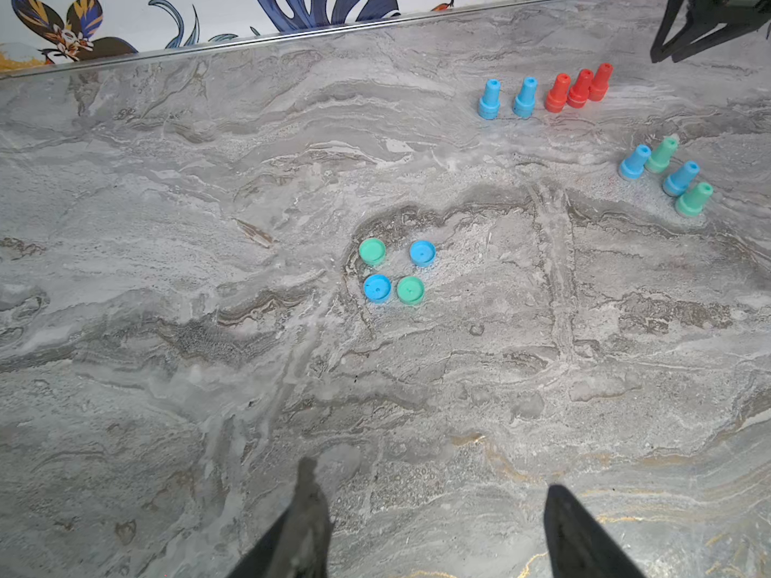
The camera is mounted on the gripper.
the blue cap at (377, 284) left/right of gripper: Left
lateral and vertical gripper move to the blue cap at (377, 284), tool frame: Left by 2.2 inches; down by 2.2 inches
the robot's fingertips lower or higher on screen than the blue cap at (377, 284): Lower
